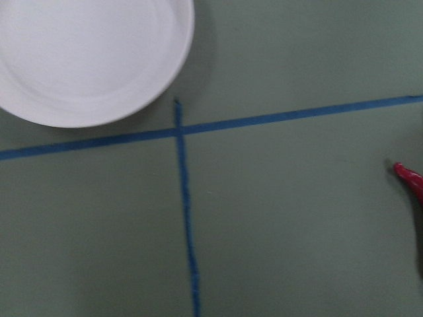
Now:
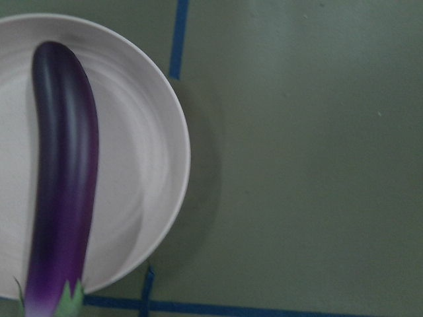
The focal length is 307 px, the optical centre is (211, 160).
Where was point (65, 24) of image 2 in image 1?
out of view
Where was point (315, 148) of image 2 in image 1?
out of view
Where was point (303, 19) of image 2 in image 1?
out of view
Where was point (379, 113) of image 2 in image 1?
out of view
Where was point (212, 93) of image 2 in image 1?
out of view
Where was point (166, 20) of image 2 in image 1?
out of view
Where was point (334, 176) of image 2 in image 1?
out of view
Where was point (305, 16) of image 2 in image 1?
out of view
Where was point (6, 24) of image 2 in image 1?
out of view
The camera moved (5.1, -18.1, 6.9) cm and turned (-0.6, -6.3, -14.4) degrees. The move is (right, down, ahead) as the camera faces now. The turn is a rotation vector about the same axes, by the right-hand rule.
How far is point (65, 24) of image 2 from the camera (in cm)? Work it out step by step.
In image 1: out of view, so can't triangulate
Depth by eye: about 23.2 cm
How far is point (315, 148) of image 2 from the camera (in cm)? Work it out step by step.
In image 1: out of view, so can't triangulate
Depth by eye: about 27.6 cm
